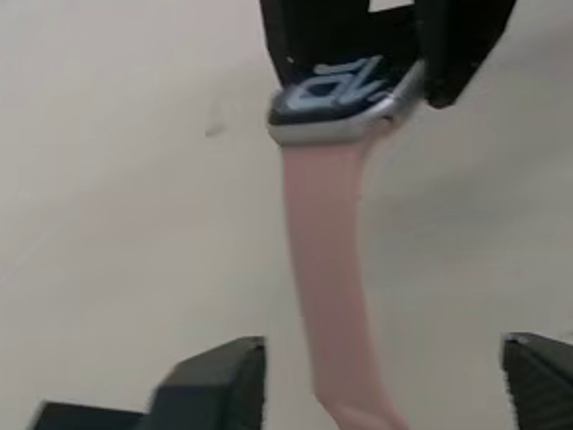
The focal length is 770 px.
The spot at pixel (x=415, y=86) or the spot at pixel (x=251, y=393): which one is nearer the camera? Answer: The spot at pixel (x=251, y=393).
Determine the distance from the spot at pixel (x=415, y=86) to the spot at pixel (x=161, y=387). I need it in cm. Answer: Approximately 7.5 cm.
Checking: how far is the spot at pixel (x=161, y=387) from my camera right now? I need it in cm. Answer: Approximately 7.6 cm.
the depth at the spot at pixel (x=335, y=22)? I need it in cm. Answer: Approximately 16.9 cm.
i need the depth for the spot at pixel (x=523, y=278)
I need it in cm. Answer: Approximately 21.8 cm.
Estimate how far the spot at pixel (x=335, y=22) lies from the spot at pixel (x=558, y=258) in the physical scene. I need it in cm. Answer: Approximately 10.1 cm.
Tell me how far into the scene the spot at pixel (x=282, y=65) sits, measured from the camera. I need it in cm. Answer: Approximately 16.1 cm.
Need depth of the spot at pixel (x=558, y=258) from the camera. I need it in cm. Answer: Approximately 22.0 cm.
